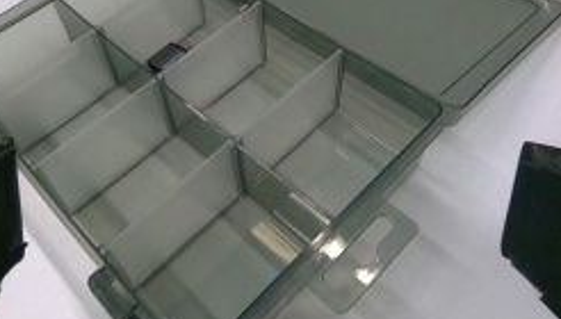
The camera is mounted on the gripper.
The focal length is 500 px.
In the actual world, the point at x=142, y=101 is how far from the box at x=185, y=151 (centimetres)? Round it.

Somewhere around 4 centimetres.

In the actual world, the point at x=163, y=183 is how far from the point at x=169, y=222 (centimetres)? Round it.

Somewhere around 4 centimetres.

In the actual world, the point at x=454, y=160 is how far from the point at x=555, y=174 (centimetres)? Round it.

Somewhere around 15 centimetres.

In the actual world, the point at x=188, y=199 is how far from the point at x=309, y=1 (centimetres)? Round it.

Somewhere around 16 centimetres.

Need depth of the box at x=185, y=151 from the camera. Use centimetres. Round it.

23 centimetres, roughly.

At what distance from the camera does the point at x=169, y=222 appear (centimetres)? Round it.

19 centimetres from the camera.

